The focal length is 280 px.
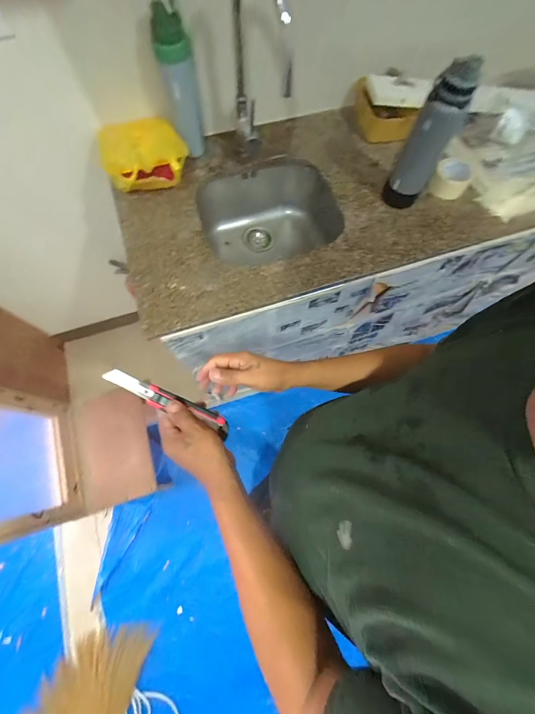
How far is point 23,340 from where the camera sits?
1264 mm

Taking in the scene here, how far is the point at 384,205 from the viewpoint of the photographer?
2.507ft

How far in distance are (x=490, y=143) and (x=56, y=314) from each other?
183.2cm

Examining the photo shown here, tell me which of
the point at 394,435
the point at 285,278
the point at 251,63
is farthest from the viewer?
the point at 251,63

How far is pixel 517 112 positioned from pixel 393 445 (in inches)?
40.18

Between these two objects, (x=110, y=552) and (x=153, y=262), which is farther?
(x=110, y=552)

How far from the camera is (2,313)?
1.189 metres

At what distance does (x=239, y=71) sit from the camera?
84.3 cm

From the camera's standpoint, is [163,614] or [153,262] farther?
[163,614]

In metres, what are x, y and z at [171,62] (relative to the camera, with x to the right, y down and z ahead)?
(-0.211, -0.645, 0.624)

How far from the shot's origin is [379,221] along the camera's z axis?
75.4cm

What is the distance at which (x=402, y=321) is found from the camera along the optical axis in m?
1.247

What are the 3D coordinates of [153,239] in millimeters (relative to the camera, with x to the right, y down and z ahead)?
(-293, -301, 732)

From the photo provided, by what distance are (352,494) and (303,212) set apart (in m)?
0.998

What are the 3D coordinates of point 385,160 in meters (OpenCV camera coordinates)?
(0.338, -0.565, 0.818)

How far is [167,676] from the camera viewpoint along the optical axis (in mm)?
1165

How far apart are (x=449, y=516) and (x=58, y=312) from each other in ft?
5.718

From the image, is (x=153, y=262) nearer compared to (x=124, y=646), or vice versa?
(x=153, y=262)

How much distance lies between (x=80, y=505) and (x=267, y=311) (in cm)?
124.2

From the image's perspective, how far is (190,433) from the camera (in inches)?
15.47

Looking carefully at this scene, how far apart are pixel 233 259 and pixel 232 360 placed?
694 mm

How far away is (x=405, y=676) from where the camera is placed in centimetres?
15.4

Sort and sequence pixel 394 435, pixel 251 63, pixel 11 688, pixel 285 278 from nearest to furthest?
pixel 394 435, pixel 285 278, pixel 251 63, pixel 11 688
